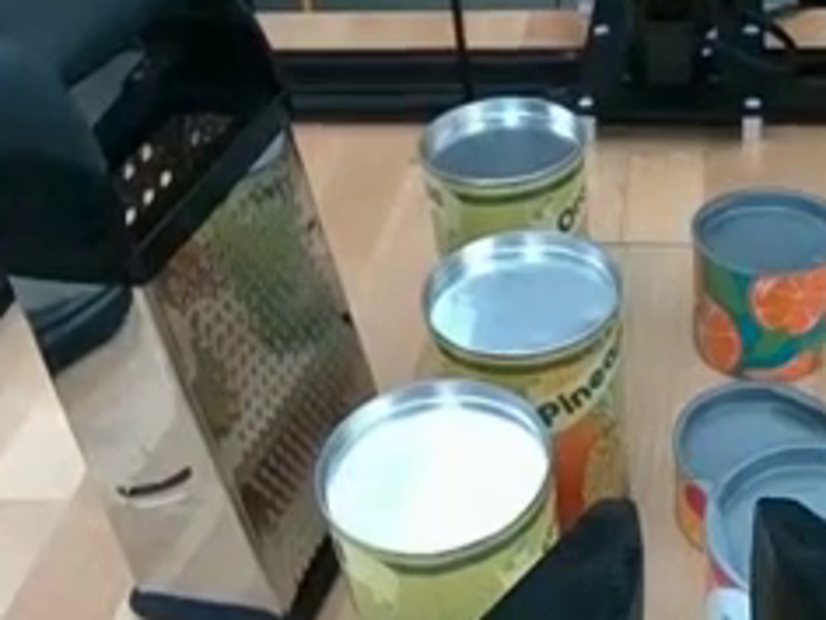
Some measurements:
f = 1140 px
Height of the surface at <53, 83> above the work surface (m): 0.233
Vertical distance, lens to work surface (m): 0.377
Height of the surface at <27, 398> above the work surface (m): 0.000
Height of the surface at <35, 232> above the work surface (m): 0.189
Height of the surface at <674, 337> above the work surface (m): 0.042
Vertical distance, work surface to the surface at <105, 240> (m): 0.187
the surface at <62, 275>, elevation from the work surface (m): 0.173
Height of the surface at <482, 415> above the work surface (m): 0.142
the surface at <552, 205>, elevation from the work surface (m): 0.126
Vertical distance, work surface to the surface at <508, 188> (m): 0.139
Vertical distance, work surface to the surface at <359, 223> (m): 0.000
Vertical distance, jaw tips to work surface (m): 0.291
